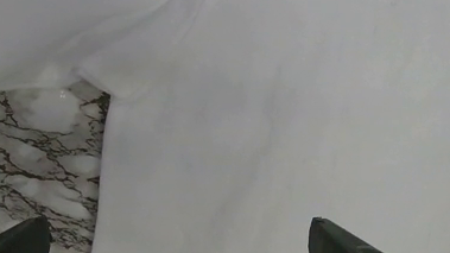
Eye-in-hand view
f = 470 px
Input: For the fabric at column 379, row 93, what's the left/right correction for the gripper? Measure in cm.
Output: Estimate: 10.9 cm right.
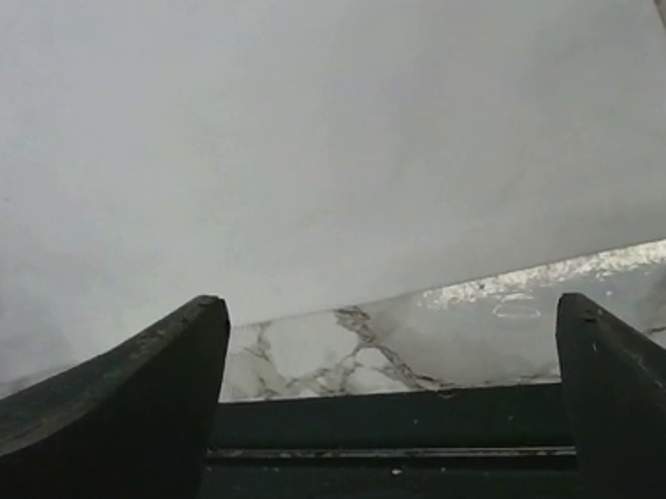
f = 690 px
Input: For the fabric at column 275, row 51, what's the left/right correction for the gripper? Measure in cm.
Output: Estimate: 5.2 cm left.
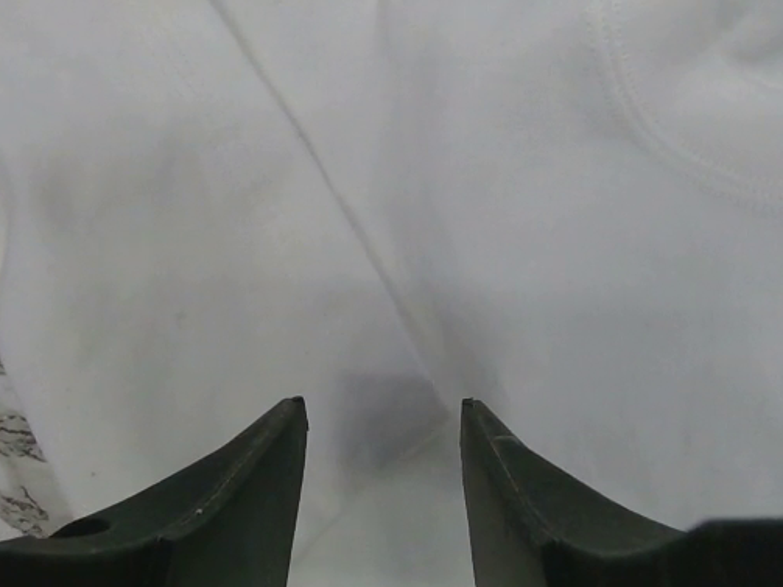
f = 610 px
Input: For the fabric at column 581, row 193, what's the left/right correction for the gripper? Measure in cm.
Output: Estimate: 5.3 cm right.
